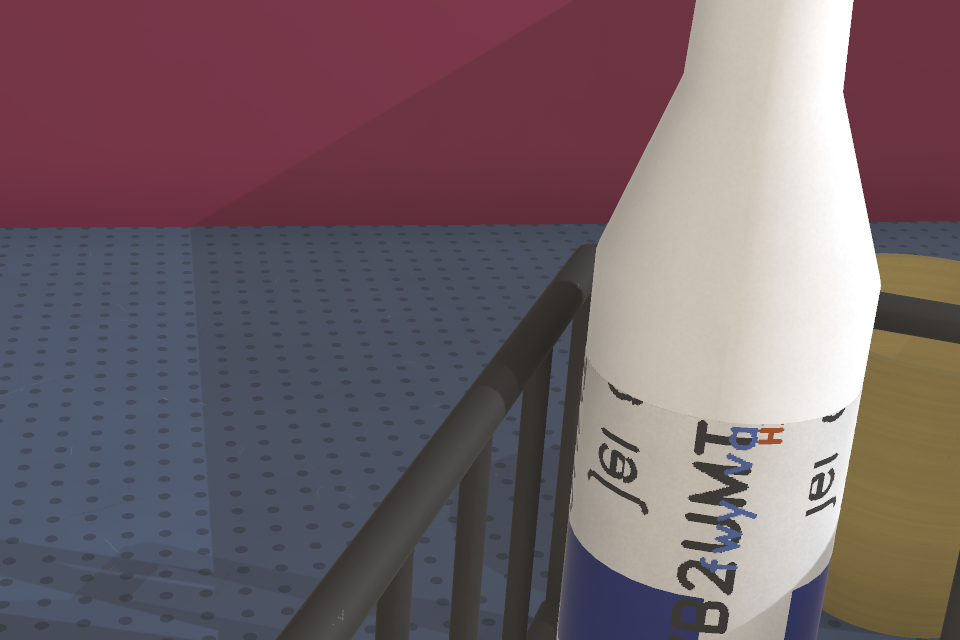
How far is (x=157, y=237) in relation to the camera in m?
0.69

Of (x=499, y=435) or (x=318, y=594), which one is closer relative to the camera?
(x=318, y=594)

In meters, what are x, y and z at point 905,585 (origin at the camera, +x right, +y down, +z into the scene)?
(0.121, 0.075, 0.430)

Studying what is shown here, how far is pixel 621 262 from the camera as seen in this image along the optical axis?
12.13 inches

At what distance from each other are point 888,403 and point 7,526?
0.865 feet

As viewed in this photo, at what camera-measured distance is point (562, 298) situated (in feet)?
1.15

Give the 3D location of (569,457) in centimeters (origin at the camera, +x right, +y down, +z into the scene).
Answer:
(2.4, 3.7, 40.5)

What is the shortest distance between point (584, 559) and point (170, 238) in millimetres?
406

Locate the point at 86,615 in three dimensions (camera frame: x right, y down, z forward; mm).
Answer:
(-110, 83, 423)

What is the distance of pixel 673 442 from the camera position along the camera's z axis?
1.011 feet

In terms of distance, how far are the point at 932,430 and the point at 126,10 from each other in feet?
1.36

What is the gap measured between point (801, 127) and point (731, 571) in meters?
0.09

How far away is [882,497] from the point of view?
41.8cm

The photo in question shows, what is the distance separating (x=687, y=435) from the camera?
0.31 metres

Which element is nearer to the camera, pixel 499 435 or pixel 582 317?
pixel 582 317

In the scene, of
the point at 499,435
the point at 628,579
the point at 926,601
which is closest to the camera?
the point at 628,579

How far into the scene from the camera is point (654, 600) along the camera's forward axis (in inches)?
12.72

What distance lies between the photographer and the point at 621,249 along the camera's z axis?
30.9 cm

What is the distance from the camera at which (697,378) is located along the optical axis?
0.30 metres

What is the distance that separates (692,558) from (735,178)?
8.1cm

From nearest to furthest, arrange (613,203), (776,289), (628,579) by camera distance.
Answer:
(776,289) → (628,579) → (613,203)

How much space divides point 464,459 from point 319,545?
193 mm
